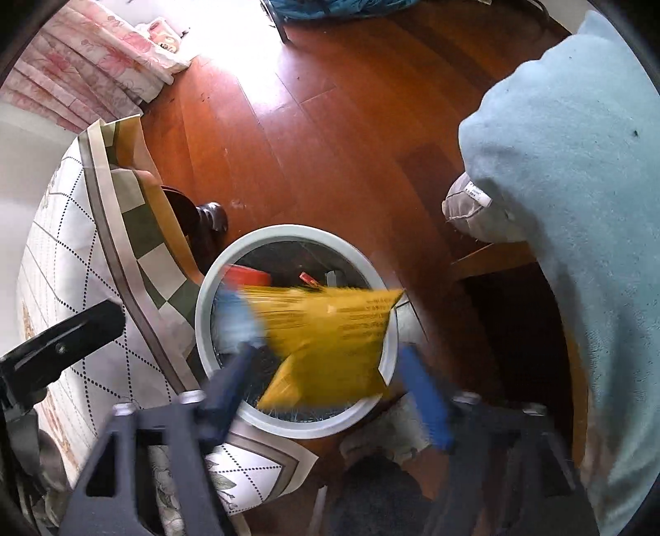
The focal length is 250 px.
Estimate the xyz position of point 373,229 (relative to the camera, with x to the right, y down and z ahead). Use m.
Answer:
(0.094, -0.107, 0.511)

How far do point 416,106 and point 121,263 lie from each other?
681 mm

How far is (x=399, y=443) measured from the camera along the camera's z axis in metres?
0.39

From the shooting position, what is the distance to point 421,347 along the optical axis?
47.9 cm

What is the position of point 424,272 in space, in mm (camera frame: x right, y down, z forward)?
(194, -17, 485)

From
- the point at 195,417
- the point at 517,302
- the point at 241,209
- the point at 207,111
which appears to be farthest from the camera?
the point at 207,111

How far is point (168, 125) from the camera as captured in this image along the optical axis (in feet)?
2.25

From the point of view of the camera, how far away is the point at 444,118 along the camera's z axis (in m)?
0.48

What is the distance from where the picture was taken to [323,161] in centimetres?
54.1

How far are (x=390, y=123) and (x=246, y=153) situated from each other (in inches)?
14.84

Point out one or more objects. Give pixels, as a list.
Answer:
- light blue garment [578,205]
- yellow wrapper [334,342]

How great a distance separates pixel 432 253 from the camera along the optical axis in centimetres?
48.3

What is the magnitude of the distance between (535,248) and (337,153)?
1.769 feet

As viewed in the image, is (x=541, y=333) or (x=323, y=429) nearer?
(x=323, y=429)

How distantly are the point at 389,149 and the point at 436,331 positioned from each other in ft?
1.34

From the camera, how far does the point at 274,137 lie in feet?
1.88

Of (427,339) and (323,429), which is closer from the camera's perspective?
(323,429)

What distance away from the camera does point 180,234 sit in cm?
38.0
